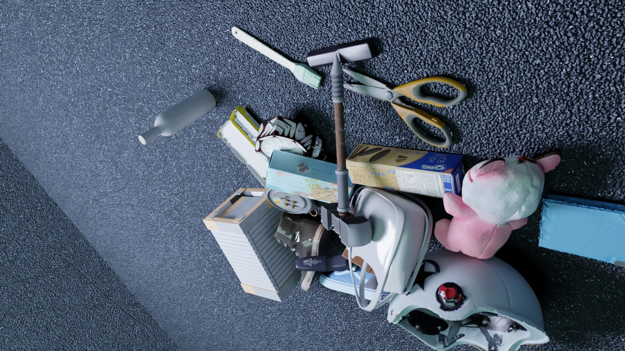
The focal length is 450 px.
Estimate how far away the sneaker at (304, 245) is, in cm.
110.5
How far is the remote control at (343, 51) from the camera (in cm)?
75.7
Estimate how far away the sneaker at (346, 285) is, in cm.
106.7
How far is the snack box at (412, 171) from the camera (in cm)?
79.2
